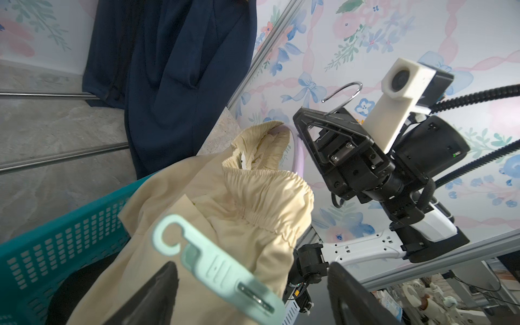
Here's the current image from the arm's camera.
Query: Relative to my fingertips, how far to the side is the teal basket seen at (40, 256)?
Result: Estimate: 11.2 inches to the left.
